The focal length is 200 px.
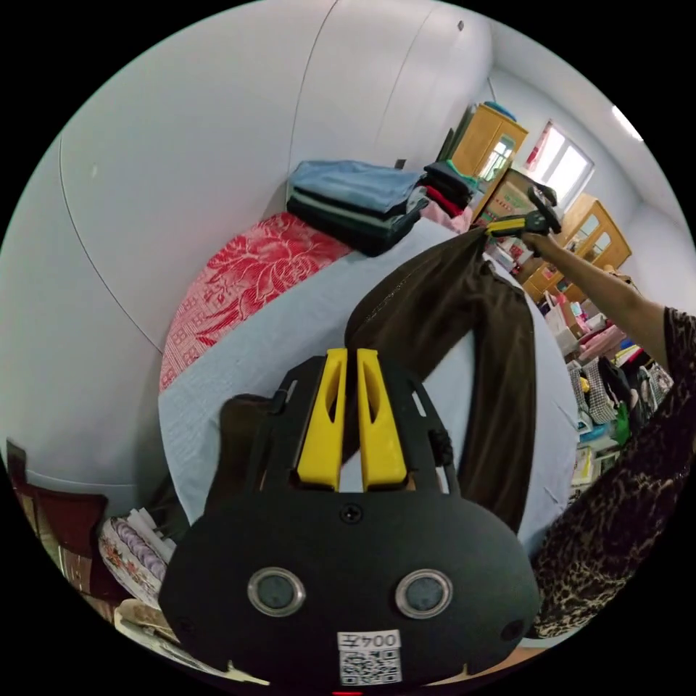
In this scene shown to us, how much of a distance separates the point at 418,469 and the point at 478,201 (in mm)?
3314

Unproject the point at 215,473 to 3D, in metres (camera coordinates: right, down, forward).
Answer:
(-0.192, 0.170, 0.223)

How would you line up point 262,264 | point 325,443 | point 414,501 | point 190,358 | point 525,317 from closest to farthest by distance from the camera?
point 414,501 < point 325,443 < point 190,358 < point 262,264 < point 525,317

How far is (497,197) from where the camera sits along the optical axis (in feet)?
5.374

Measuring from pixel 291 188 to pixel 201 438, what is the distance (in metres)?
0.673

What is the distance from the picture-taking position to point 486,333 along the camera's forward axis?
46.7 cm

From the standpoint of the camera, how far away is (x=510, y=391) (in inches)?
16.31

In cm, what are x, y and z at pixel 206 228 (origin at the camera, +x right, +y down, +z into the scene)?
(-33.0, -28.9, 34.2)

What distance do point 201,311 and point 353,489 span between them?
16.47 inches

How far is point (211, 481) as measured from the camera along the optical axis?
8.50 inches

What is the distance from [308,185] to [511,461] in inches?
33.57

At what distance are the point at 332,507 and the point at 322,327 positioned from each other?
1.145ft

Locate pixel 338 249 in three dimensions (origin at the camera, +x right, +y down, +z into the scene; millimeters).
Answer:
(-34, -285, 510)

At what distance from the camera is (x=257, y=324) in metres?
0.351

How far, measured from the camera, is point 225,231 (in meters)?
0.403

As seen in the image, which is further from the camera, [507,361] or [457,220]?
[457,220]

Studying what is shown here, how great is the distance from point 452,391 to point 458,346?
0.392 feet

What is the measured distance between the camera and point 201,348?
304mm

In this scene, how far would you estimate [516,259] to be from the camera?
2003 millimetres

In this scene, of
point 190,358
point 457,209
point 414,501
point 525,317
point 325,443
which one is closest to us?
point 414,501

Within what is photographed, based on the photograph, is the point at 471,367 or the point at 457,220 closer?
the point at 471,367

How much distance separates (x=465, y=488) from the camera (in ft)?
0.938
